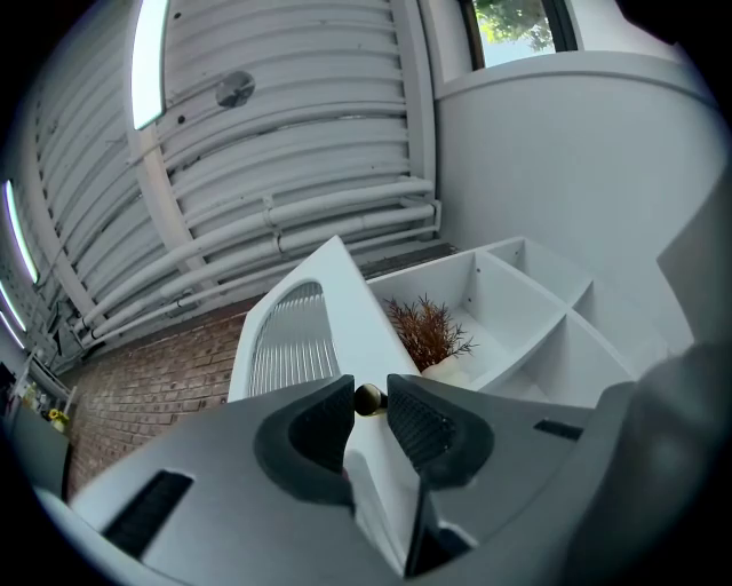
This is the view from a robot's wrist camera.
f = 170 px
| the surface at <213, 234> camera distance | 724 mm. |
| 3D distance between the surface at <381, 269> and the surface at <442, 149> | 970 mm. |
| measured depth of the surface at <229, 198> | 933 mm. |
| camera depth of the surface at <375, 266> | 1122 mm. |
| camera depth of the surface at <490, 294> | 488 mm. |
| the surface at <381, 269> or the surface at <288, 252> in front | The surface at <288, 252>. |
